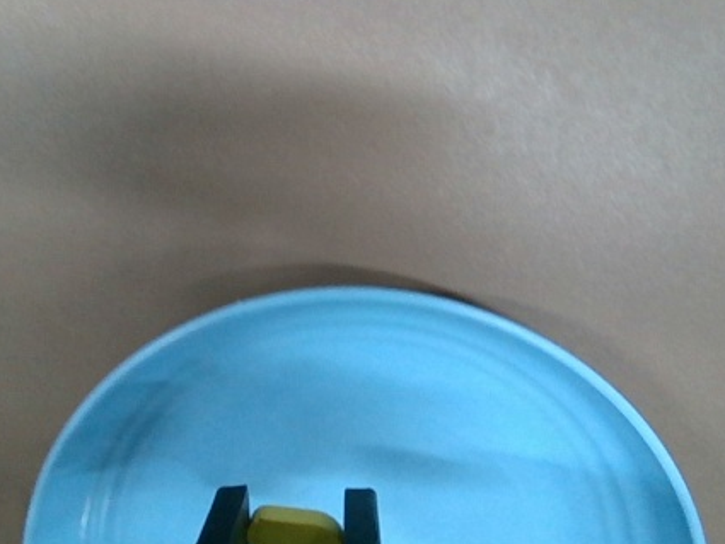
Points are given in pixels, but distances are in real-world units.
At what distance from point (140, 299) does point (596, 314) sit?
13.3 centimetres

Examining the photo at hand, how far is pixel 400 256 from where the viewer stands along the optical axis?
189mm

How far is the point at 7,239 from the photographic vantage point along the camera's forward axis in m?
0.192

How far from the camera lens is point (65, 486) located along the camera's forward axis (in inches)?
7.35

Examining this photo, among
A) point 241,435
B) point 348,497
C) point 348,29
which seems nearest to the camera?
point 348,497

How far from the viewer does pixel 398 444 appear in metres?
0.197

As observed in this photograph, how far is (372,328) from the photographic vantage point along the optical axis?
7.24 inches

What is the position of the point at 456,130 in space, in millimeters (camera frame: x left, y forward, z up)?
(-25, 181, 39)

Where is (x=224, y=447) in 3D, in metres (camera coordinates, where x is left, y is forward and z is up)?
(0.042, 0.199, -0.054)

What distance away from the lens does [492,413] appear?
0.193m

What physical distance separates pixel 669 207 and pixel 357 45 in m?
0.096

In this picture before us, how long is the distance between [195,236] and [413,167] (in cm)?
6.5

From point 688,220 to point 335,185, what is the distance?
0.321 ft

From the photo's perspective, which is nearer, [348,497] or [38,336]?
[348,497]

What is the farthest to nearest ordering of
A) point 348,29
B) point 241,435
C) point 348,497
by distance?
point 241,435 > point 348,29 > point 348,497

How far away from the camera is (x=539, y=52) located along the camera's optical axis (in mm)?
177

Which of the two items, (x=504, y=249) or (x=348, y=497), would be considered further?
(x=504, y=249)

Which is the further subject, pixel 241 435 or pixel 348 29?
pixel 241 435

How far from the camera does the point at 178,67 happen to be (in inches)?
7.09

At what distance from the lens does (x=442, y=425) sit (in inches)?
7.67

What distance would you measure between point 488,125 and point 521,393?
0.248 ft

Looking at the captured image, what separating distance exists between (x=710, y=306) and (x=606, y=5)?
3.45 inches

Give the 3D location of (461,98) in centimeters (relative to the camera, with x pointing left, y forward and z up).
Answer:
(-2.7, 18.0, 4.7)
